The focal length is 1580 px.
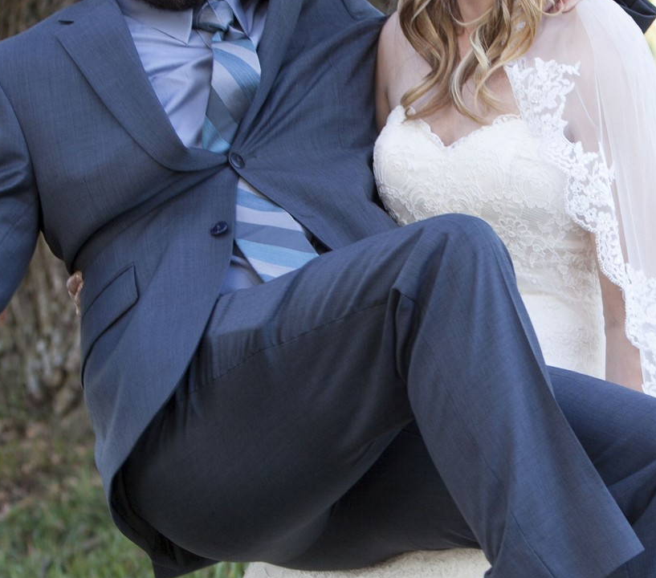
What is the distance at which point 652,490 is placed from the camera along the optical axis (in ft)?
6.96

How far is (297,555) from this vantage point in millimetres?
2297

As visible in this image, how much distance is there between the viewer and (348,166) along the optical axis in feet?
8.29

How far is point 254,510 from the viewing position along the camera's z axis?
2158 millimetres

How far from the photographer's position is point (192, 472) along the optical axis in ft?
7.15

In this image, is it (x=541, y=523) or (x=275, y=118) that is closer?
(x=541, y=523)

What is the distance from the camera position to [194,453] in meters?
2.18

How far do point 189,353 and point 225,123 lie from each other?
47 centimetres

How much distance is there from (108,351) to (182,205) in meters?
0.25

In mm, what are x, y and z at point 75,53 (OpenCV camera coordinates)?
(-388, -361, 2431)

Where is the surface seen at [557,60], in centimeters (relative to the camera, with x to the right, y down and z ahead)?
(35, -35, 251)

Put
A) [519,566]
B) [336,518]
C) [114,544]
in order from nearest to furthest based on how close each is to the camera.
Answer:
1. [519,566]
2. [336,518]
3. [114,544]

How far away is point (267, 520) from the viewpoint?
7.12 feet

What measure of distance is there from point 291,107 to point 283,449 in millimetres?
656

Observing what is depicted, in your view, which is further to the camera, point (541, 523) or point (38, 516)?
point (38, 516)

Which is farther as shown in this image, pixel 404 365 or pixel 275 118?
pixel 275 118

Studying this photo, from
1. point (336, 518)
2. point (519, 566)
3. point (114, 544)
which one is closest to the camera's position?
point (519, 566)

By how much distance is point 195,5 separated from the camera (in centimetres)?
256

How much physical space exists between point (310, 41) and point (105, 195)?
0.50 meters

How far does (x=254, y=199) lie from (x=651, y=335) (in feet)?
2.05

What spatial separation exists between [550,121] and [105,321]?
0.75 m

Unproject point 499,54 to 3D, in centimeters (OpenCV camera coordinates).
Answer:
(27, -37, 255)

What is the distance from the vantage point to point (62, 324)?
506 cm
